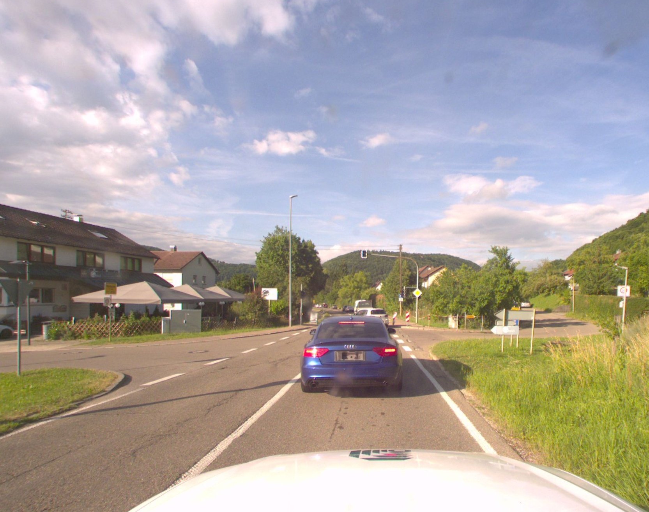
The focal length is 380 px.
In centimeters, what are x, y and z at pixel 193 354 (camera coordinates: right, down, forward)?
(-485, 375, 1482)

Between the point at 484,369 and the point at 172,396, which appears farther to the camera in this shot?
the point at 484,369

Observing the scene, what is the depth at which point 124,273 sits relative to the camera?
40705 mm

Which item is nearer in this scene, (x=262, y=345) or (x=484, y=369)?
(x=484, y=369)

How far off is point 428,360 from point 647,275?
8.45 meters

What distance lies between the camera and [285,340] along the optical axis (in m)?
19.8

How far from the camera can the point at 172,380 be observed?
8.71 m

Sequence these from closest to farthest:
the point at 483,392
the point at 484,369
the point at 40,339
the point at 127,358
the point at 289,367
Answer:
the point at 483,392 → the point at 484,369 → the point at 289,367 → the point at 127,358 → the point at 40,339

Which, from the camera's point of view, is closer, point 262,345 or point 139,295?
point 262,345

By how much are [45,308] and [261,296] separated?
55.8 ft

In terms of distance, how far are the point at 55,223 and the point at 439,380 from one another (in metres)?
41.6

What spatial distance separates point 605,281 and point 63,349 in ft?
170

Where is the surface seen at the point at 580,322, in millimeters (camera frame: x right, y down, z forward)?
(25005, 6266, 33283)

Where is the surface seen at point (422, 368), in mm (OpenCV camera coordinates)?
(2469, 2765, 8947)

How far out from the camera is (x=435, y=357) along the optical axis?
10.1m

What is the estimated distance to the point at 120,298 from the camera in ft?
88.9

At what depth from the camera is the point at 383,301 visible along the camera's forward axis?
69550 mm

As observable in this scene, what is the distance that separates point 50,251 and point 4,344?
12.8 metres

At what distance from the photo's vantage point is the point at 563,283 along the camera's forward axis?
62915 millimetres

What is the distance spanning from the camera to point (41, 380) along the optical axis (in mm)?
9792

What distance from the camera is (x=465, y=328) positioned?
26.9 metres

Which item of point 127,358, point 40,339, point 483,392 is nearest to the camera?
point 483,392

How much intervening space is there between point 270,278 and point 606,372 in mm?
53538
